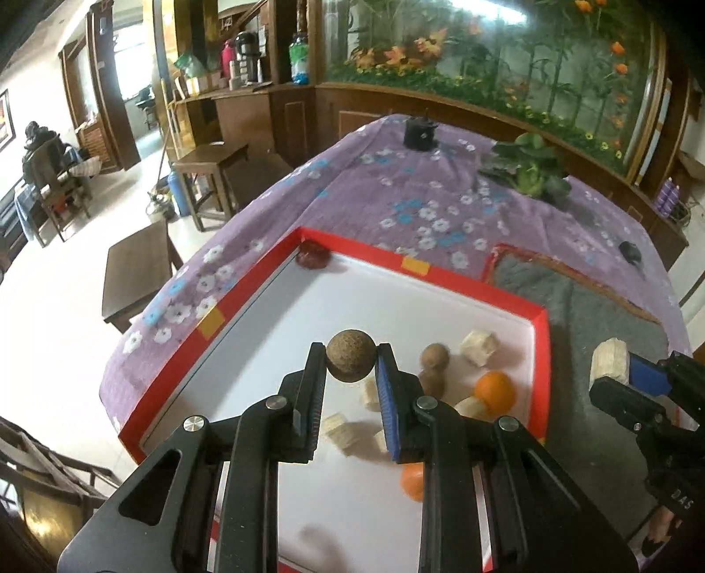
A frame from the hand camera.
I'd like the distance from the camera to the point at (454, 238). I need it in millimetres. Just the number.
312
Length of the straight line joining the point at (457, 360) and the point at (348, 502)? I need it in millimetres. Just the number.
135
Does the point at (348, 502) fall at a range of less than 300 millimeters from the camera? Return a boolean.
True
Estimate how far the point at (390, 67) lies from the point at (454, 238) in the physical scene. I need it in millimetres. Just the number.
1229
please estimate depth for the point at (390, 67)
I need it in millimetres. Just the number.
997
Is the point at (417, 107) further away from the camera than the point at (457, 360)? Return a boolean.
True
